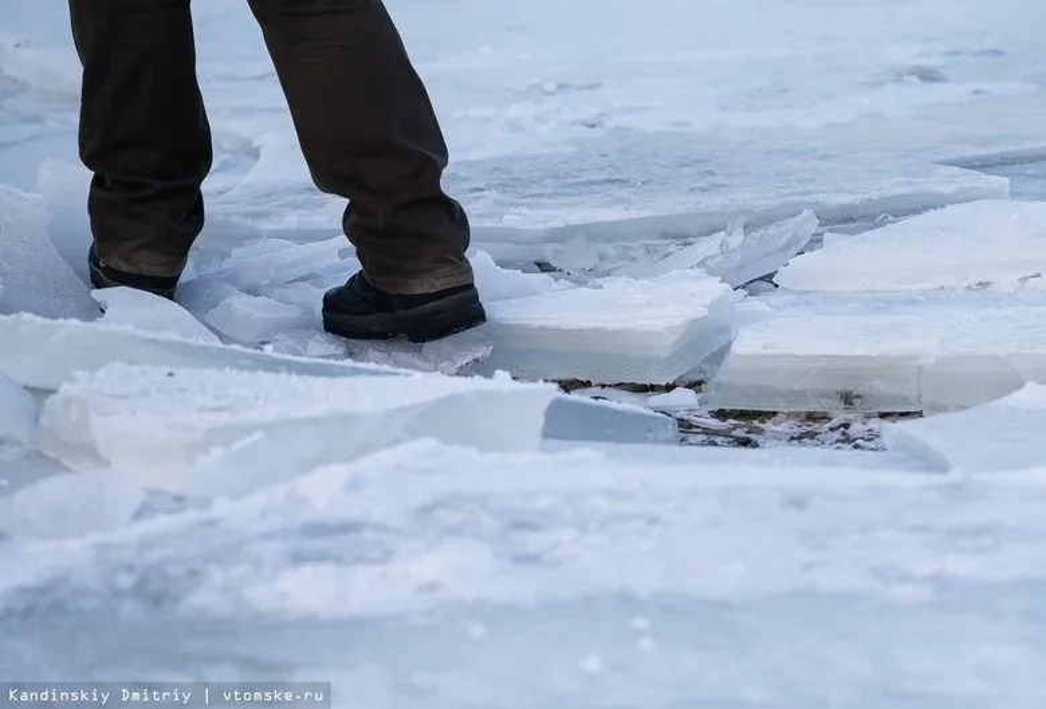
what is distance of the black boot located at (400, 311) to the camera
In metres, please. 3.32
